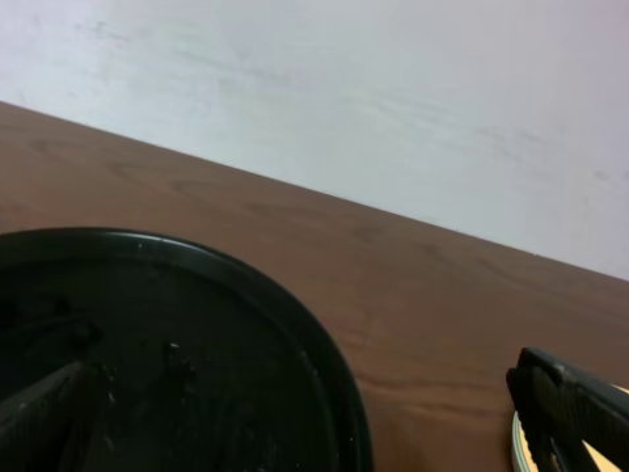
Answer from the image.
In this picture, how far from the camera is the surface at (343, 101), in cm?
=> About 56.9 cm.
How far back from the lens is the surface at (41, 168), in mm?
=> About 484 mm.
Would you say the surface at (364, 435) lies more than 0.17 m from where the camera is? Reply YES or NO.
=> YES.
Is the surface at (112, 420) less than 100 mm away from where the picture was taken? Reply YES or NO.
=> NO.
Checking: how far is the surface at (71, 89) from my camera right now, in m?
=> About 0.586 m.
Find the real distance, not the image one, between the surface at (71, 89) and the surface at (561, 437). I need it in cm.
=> About 68.6 cm.
